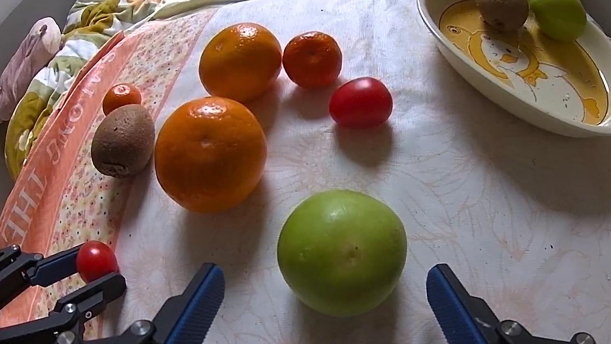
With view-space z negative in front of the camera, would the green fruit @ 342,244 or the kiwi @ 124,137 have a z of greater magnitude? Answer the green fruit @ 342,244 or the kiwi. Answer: The kiwi.
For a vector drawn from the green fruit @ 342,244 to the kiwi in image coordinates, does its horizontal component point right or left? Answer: Left.
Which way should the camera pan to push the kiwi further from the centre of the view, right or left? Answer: Right.
